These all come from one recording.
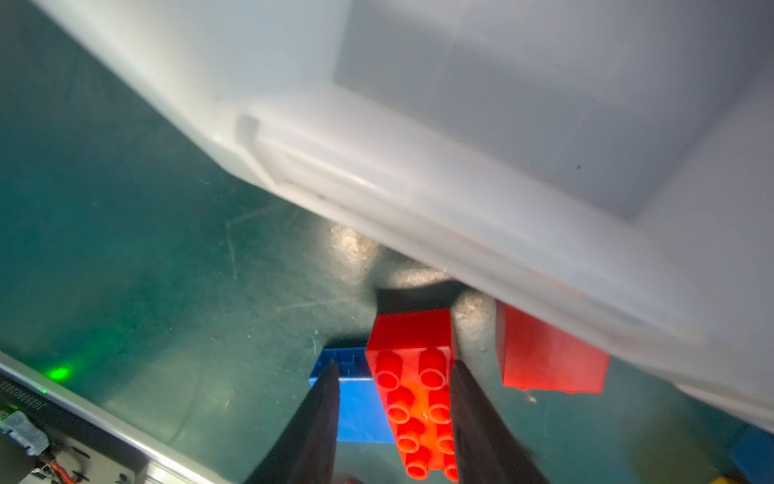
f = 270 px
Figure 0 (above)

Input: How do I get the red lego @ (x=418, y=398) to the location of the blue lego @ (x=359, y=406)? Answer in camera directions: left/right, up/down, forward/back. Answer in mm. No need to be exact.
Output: Left: 23 millimeters, down: 10 millimeters, forward: 12 millimeters.
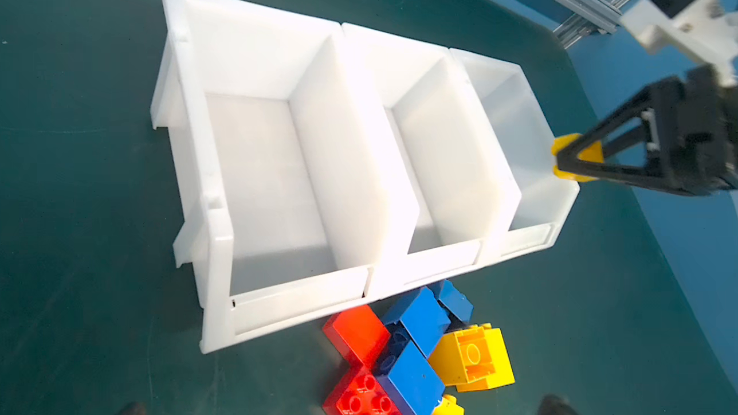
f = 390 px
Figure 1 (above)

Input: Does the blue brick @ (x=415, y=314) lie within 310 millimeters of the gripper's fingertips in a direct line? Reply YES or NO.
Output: YES.
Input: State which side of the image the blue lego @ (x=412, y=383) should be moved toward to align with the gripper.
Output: Left.
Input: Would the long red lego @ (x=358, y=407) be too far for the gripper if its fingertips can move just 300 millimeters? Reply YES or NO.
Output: NO.
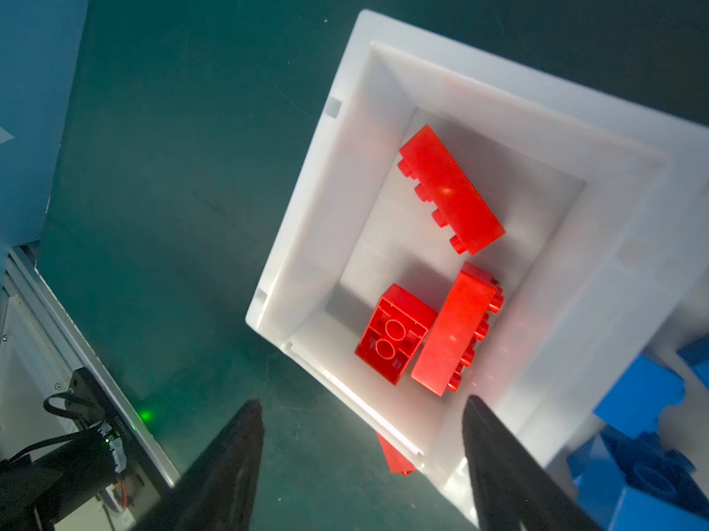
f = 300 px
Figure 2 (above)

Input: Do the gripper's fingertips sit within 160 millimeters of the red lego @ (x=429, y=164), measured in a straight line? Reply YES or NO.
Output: YES.
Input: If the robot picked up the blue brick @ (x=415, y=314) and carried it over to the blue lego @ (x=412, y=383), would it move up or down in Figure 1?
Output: Down.
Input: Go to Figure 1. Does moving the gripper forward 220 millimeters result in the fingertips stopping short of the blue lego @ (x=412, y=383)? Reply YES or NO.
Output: NO.
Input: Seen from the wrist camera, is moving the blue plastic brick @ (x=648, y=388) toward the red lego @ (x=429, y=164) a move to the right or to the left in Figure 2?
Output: Left.
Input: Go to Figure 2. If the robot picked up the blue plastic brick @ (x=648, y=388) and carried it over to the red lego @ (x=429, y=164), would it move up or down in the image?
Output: Up.
